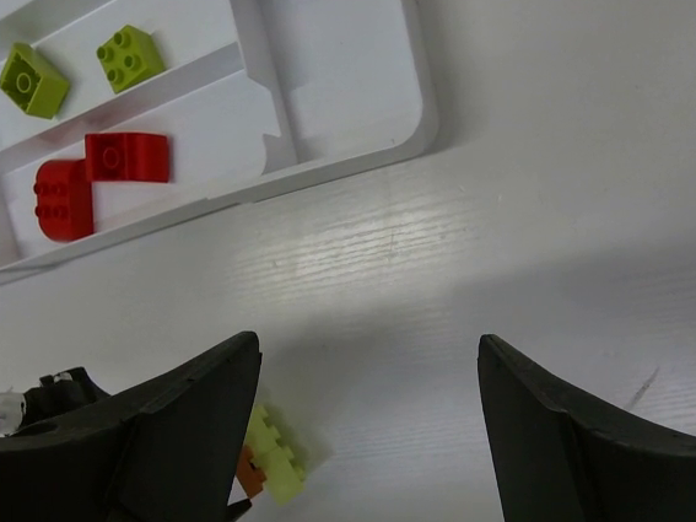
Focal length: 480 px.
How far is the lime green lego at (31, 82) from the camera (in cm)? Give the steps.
Real size: about 3.8 cm
Opposite edges: (14, 103), (48, 62)
Size in pixels = sqrt((48 - 14)^2 + (103 - 62)^2) = 53 px
Depth = focal length * real size / size in pixels = 480 * 3.8 / 53 = 34.4 cm
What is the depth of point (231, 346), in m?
0.128
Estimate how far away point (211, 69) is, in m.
0.298
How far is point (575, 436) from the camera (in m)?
0.074
